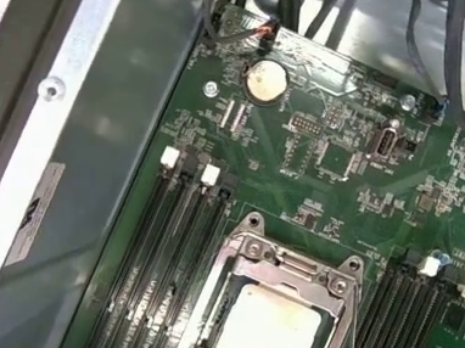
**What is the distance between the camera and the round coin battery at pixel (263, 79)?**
23.8 centimeters

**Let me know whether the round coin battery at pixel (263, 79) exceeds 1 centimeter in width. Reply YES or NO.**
YES

